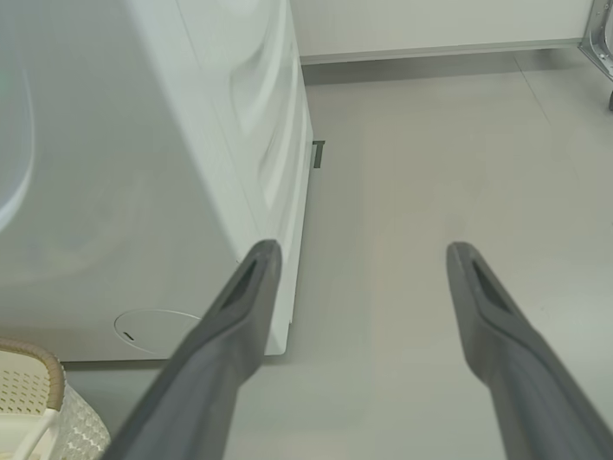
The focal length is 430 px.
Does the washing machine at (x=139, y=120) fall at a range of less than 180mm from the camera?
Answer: No
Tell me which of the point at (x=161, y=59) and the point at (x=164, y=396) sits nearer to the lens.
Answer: In the comparison between the point at (x=161, y=59) and the point at (x=164, y=396), the closer to the camera is the point at (x=164, y=396).
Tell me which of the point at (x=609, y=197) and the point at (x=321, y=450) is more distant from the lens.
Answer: Comparing the point at (x=609, y=197) with the point at (x=321, y=450), the object at greater depth is the point at (x=609, y=197).
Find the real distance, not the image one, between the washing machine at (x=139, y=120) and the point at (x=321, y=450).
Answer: The Euclidean distance from the washing machine at (x=139, y=120) to the point at (x=321, y=450) measures 322mm.
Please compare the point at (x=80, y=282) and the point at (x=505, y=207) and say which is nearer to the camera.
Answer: Between the point at (x=80, y=282) and the point at (x=505, y=207), the one that comes first in depth is the point at (x=80, y=282).
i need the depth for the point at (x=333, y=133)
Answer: Looking through the camera, the point at (x=333, y=133) is about 733mm away.
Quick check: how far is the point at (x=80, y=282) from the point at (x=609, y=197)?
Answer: The real-world distance between the point at (x=80, y=282) and the point at (x=609, y=197) is approximately 625mm.
